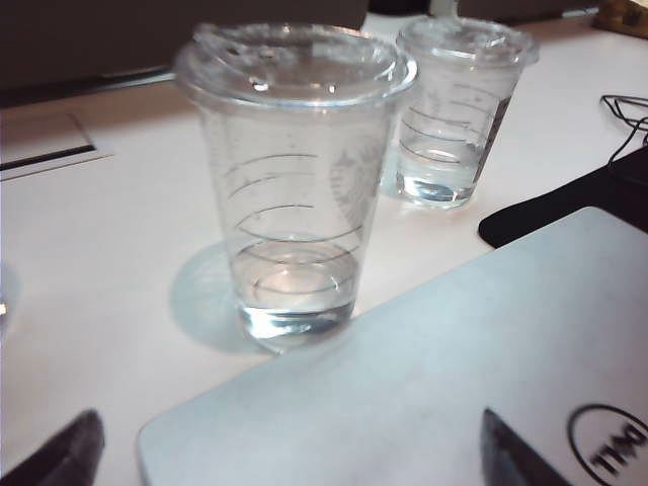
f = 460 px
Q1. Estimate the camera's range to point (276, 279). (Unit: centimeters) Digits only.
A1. 22.0

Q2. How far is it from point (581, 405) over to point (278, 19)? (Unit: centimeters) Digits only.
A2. 55.4

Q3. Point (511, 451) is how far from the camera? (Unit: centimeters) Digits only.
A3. 8.3

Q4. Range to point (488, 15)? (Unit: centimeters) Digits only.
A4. 83.5

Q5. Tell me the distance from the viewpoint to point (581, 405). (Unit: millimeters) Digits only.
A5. 207

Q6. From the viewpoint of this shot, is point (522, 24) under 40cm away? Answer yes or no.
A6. no

